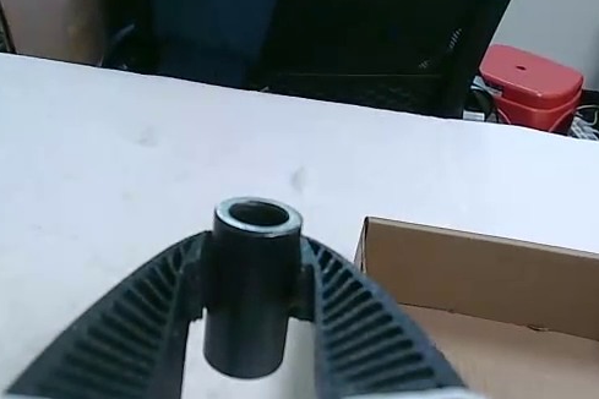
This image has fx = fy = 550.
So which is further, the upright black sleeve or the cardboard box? The cardboard box is further.
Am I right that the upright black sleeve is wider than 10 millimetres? Yes
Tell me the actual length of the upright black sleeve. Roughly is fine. Somewhere around 42 millimetres.
